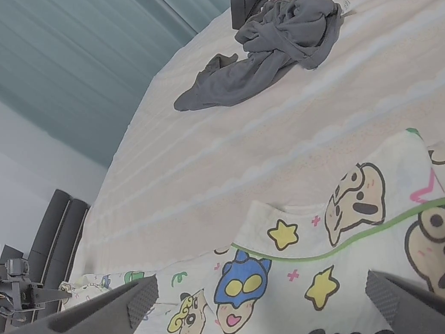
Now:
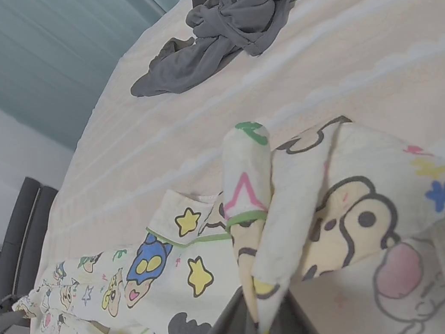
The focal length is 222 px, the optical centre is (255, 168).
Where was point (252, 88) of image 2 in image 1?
[315, 99]
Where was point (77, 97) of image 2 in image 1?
[110, 114]
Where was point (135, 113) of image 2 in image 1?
[181, 126]
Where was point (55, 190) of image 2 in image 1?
[86, 203]
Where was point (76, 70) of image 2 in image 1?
[109, 88]
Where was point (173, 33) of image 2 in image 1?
[213, 50]
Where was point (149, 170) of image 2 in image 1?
[205, 179]
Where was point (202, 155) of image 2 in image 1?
[269, 163]
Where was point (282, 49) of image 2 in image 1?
[340, 62]
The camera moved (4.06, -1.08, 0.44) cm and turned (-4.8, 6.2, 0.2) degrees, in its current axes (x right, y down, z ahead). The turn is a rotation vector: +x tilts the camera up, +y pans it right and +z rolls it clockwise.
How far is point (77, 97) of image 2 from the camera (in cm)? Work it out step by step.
Same point in image 1: (110, 114)
Lens distortion: too large to triangulate
Depth by eye: about 147.5 cm
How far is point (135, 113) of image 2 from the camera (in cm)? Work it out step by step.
Same point in image 1: (181, 126)
Lens distortion: too large to triangulate
Depth by eye: about 39.4 cm
